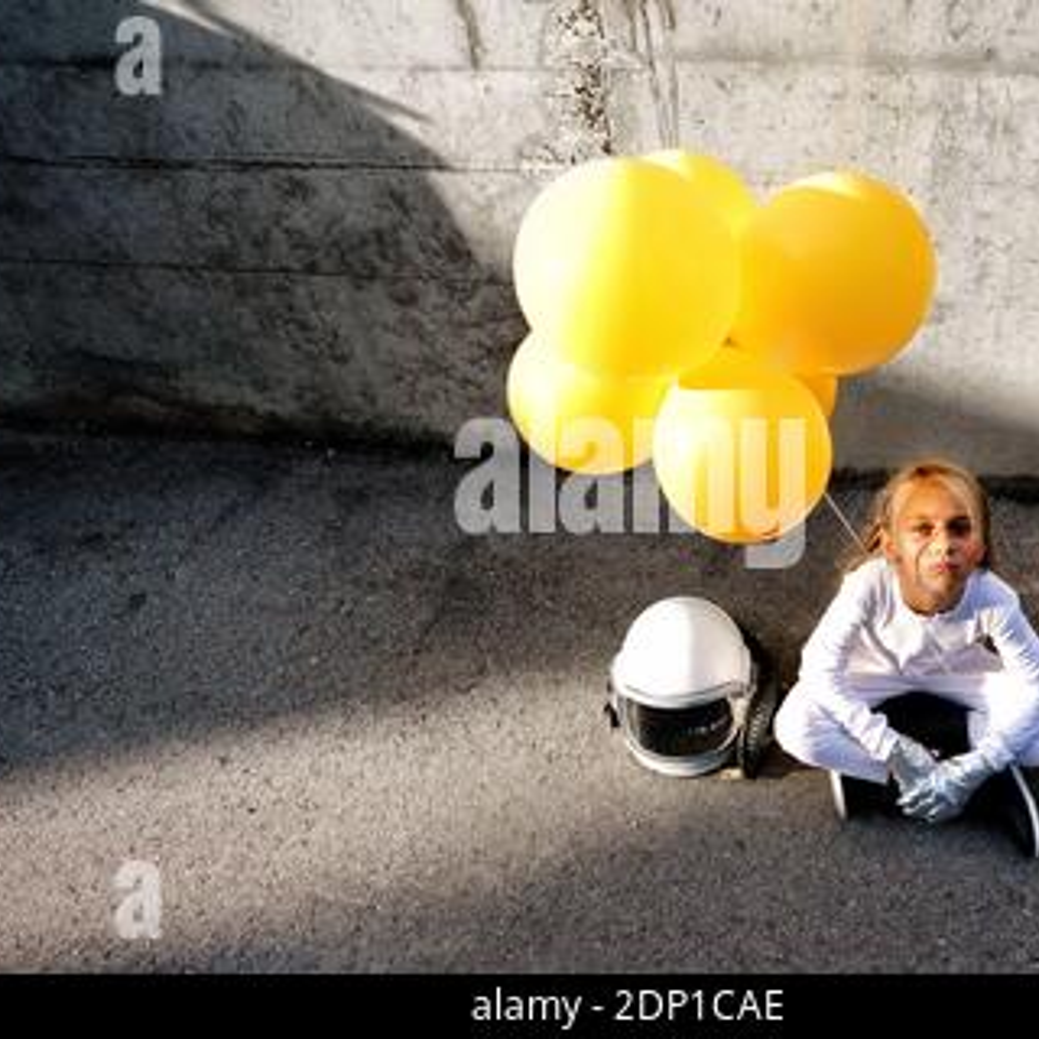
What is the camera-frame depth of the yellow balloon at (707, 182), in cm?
230.7
